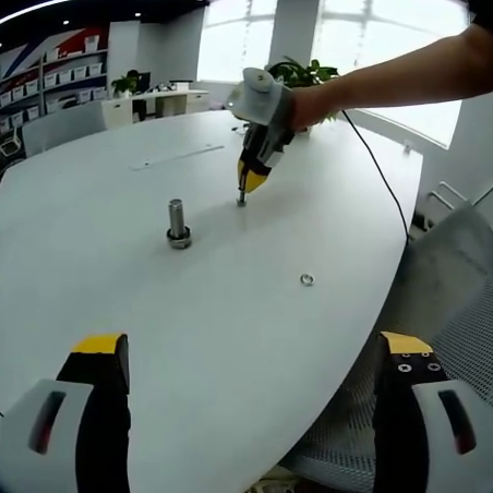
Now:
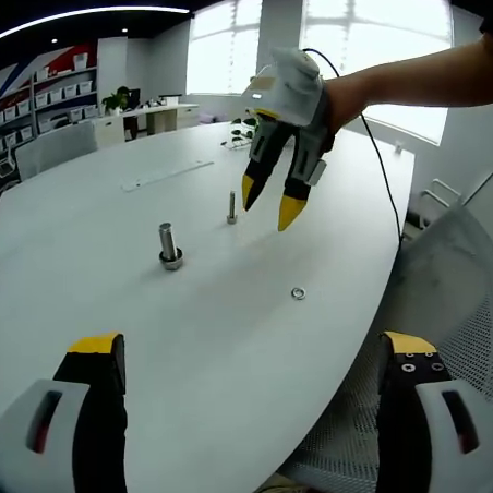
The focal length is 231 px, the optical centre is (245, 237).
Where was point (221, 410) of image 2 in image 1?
[225, 396]
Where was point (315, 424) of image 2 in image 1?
[320, 414]
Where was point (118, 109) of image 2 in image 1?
[127, 92]
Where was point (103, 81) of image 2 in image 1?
[113, 63]
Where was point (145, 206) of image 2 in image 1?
[153, 185]
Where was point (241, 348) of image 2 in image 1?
[248, 331]
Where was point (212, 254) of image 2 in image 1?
[220, 235]
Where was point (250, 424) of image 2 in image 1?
[254, 412]
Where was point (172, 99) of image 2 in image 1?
[183, 85]
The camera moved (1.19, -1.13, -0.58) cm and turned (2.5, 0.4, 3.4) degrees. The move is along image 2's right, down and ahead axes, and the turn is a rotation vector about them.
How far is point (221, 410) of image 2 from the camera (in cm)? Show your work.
Same point in image 1: (225, 396)
Lens distortion: too large to triangulate
Depth ≈ 17.0 cm
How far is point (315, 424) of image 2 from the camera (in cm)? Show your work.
Same point in image 1: (320, 414)
Lens distortion: too large to triangulate
Depth ≈ 15.8 cm
